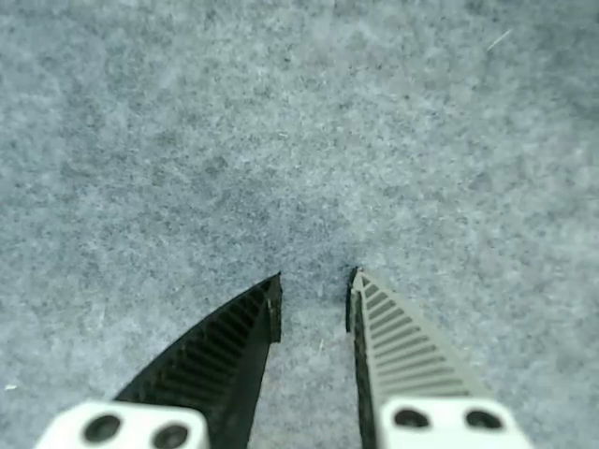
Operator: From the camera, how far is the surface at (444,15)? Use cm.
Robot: 11.1 centimeters.
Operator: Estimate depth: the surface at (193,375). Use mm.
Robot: 87 millimeters.
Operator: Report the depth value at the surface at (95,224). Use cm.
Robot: 12.6 centimeters.
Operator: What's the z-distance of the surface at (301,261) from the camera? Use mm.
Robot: 123 millimeters.
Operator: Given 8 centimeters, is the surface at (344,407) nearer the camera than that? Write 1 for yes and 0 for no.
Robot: 0
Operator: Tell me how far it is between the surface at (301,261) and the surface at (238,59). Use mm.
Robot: 59 millimeters.
